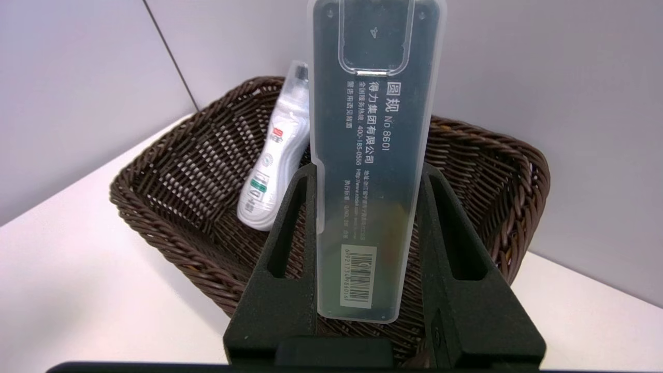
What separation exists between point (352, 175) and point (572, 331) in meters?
0.232

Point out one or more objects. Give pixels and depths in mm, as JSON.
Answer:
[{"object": "grey case", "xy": [370, 155], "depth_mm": 100}]

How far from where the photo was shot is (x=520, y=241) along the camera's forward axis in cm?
17.5

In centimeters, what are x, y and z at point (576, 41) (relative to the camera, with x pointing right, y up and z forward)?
(12.7, 7.7, 17.5)

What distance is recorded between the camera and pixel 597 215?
8.86 inches

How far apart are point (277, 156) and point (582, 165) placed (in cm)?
22.3

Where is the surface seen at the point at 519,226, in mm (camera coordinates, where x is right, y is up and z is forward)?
(101, -20, 182)

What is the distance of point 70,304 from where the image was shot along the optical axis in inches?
12.26

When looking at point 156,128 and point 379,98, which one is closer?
point 379,98

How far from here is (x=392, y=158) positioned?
0.100m

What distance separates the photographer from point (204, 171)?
0.336 meters

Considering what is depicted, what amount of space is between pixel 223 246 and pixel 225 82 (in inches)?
9.60

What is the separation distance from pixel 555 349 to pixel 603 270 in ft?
0.237

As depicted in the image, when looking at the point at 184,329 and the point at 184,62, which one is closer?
the point at 184,329

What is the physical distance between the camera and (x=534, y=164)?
0.697ft

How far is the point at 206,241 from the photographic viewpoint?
12.27 inches

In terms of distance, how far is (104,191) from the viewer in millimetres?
427

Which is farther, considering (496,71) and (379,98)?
(496,71)
